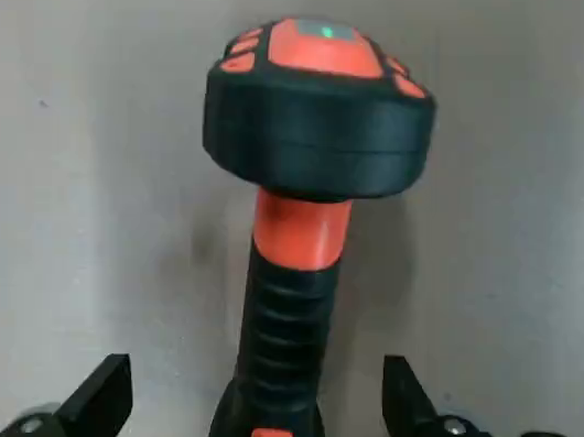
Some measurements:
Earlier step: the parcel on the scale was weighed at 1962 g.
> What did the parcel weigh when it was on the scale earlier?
1962 g
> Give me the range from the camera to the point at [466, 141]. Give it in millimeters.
209 millimetres
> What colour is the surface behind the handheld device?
Grey
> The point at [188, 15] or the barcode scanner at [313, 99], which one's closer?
the barcode scanner at [313, 99]
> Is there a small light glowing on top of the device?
Yes, there is
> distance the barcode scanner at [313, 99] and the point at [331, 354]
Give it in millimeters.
150 millimetres
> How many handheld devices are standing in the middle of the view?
One
